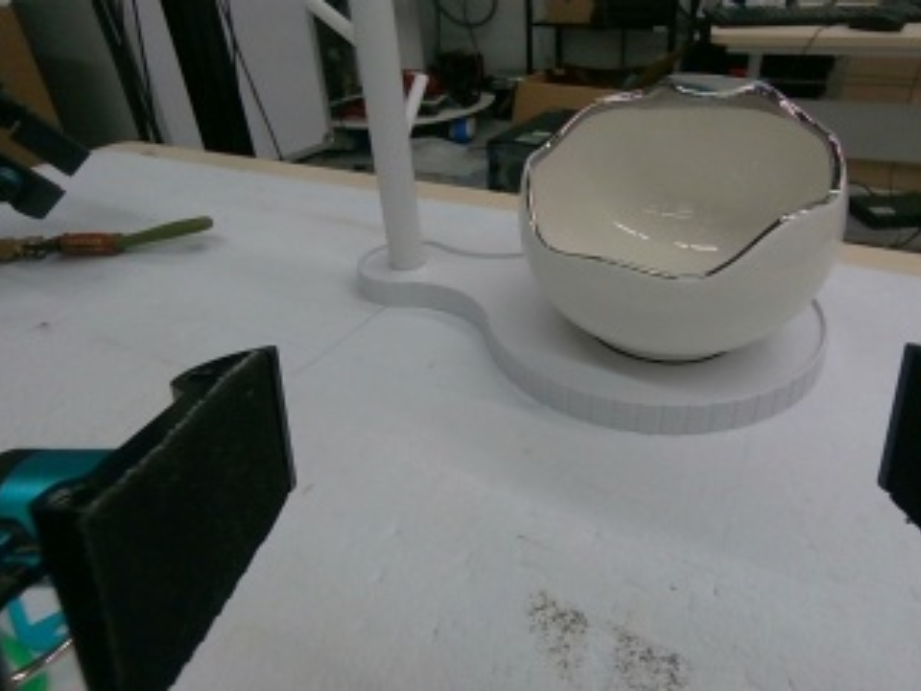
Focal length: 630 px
**Question:** Which vertical line of a 3x3 composition grid lies closer to the keychain: right or left?
**Answer:** left

**Question:** To centre the white eggshell-shaped bowl at [686, 228] in the next shot, should the wrist yaw left or right?
**Answer:** right

